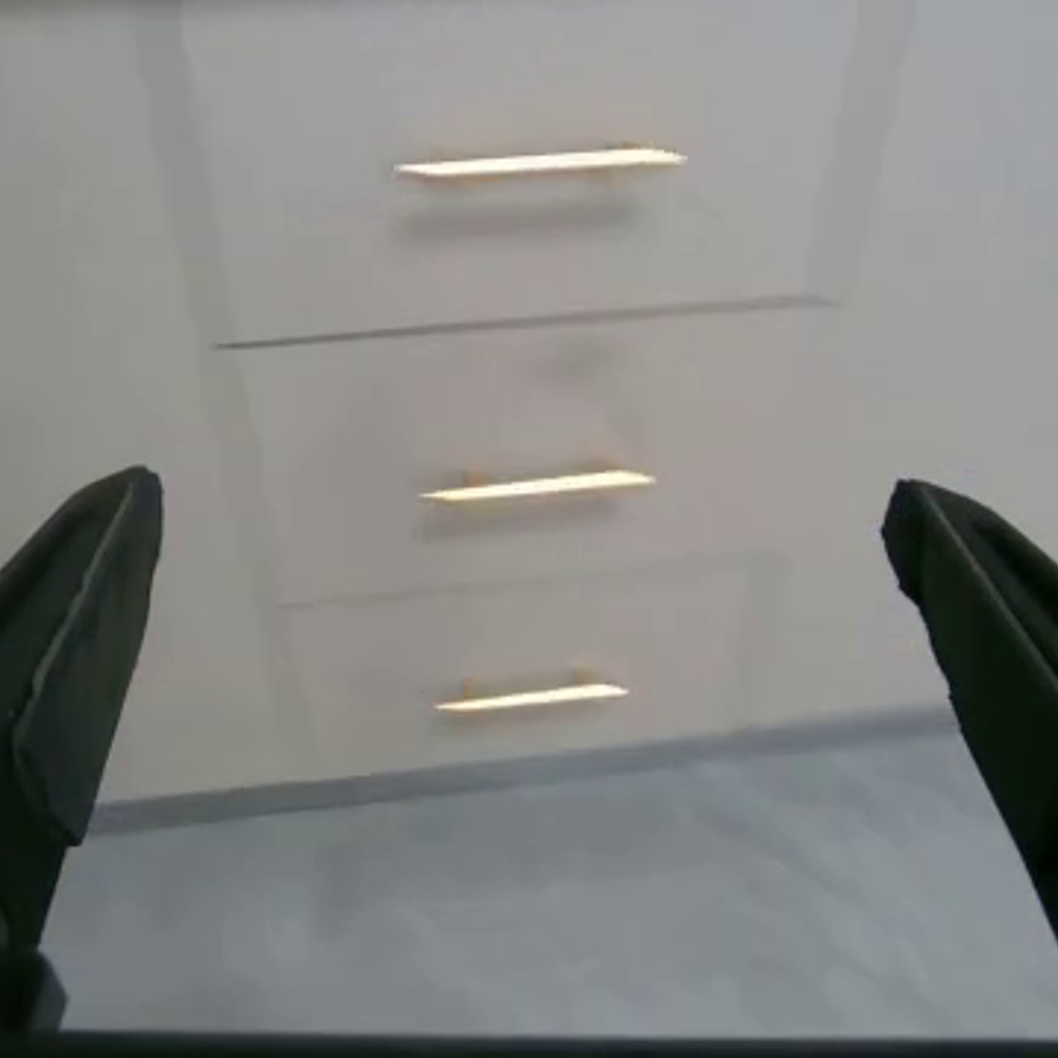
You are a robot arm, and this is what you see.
Picture-wise, does getting the white drawer at 695,401 to the handle require moving it down or up?

Up.

For horizontal centring in the photo, must the white drawer at 695,401 travel left or right?

Left.

